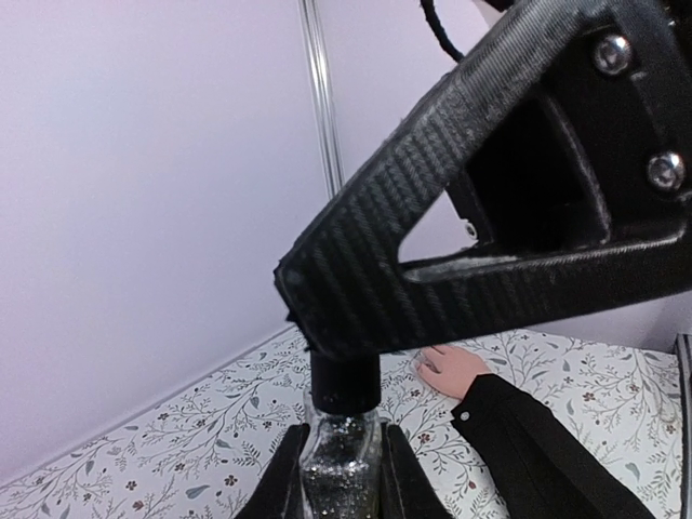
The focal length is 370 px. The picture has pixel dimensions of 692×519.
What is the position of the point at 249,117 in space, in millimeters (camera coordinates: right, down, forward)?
(-180, -265, 662)

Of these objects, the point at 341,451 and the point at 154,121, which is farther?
the point at 154,121

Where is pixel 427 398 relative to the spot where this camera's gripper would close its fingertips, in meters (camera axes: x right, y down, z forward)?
(0.118, 0.149, 0.385)

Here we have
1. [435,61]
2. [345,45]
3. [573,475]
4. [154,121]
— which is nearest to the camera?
[573,475]

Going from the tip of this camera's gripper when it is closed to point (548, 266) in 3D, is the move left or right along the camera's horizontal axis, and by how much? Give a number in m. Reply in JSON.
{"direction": "right", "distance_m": 0.029}

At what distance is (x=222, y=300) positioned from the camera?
2.149ft

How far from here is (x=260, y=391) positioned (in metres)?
0.548

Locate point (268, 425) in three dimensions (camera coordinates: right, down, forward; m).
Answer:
(-0.103, 0.238, 0.469)

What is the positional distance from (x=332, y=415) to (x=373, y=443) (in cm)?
1.1

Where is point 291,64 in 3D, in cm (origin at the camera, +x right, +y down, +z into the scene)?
(-11.1, -41.1, 71.9)

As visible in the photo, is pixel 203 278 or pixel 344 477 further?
pixel 203 278

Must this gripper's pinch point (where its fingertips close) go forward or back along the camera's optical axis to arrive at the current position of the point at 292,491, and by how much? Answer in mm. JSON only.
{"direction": "back", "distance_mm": 33}

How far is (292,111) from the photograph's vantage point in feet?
2.430

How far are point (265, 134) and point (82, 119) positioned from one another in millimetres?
356

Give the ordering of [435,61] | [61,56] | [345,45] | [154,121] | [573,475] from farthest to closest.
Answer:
1. [345,45]
2. [435,61]
3. [154,121]
4. [61,56]
5. [573,475]

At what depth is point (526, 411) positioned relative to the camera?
350mm

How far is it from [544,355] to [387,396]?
10.22 inches

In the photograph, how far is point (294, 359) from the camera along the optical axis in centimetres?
62.6

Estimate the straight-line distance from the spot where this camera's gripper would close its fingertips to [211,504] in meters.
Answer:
0.373

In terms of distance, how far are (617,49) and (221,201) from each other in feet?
2.157

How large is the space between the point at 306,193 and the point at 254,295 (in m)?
0.249

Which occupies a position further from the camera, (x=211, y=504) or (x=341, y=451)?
(x=211, y=504)

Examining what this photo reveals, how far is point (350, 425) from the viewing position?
7.1 centimetres

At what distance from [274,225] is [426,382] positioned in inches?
16.69

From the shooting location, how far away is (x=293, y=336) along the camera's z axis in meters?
0.704

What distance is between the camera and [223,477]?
1.246 ft

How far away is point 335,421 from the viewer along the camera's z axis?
0.073 metres
